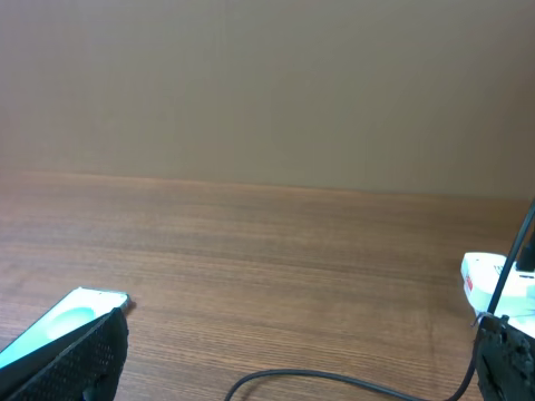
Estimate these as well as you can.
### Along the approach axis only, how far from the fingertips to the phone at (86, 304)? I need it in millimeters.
210 mm

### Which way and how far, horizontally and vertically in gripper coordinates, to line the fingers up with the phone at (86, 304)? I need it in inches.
left 8.6 in, down 6.9 in

